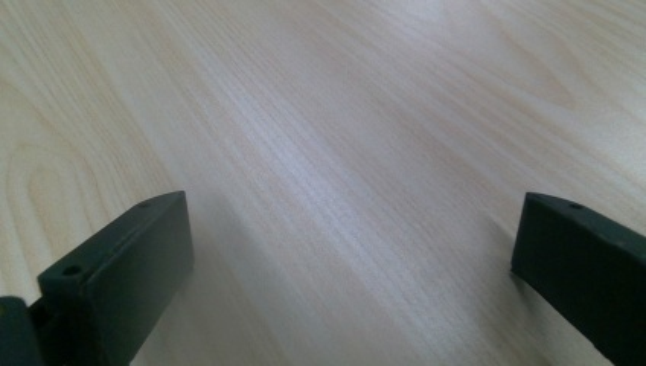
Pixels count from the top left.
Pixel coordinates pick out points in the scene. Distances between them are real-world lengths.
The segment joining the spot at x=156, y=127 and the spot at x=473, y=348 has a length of 12.1 cm.
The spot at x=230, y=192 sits 10.6 cm from the camera.
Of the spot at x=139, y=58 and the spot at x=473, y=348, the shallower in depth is the spot at x=473, y=348.
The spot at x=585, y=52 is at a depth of 13.5 cm.
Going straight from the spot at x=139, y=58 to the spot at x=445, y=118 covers 12.2 cm.
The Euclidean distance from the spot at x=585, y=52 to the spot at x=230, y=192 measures 15.2 cm.
